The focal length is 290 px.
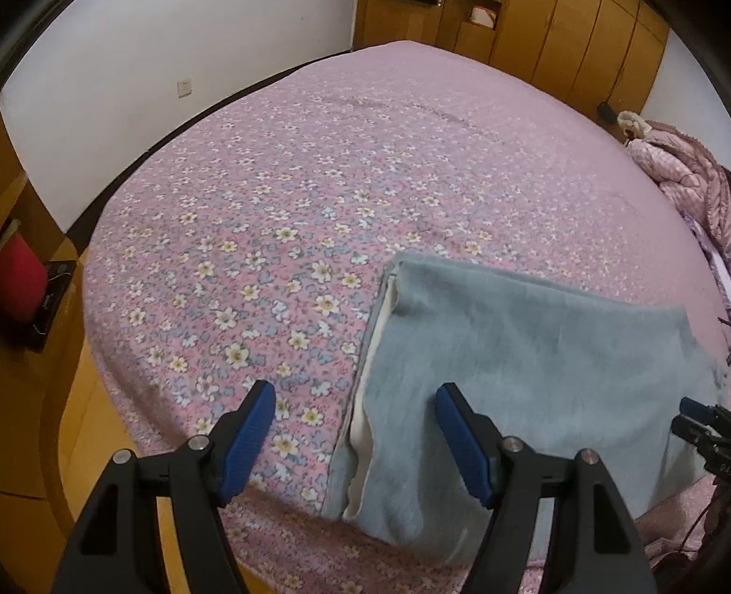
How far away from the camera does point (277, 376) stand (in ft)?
0.392

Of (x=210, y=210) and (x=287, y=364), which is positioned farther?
(x=210, y=210)

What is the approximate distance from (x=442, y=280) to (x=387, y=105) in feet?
0.874

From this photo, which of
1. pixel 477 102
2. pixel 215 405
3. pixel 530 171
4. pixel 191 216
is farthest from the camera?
pixel 477 102

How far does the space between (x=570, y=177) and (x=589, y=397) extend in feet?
1.022

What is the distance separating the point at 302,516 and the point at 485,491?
0.075 metres

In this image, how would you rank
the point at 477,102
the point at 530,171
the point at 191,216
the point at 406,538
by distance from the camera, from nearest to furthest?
the point at 406,538 → the point at 191,216 → the point at 530,171 → the point at 477,102

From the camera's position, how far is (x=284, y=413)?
110 millimetres

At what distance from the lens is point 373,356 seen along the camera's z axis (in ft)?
0.405

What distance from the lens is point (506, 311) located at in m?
0.141

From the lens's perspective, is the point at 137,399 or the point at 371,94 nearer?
the point at 137,399

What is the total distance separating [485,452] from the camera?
0.069 m

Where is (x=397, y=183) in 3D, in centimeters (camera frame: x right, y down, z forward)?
(2.4, -8.4, 19.9)

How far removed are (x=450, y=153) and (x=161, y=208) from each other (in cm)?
25.4

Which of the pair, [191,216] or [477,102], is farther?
[477,102]

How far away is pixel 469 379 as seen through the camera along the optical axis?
12.3 centimetres

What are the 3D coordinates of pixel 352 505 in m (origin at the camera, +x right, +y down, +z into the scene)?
(-0.004, 0.082, 0.091)

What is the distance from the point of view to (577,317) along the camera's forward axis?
0.148 metres

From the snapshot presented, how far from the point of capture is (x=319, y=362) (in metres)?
0.125

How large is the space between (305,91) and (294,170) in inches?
7.98

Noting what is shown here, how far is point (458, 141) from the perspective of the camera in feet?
0.858

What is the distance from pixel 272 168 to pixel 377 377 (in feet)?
0.559

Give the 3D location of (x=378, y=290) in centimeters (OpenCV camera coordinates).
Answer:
(0.6, -0.3, 14.7)
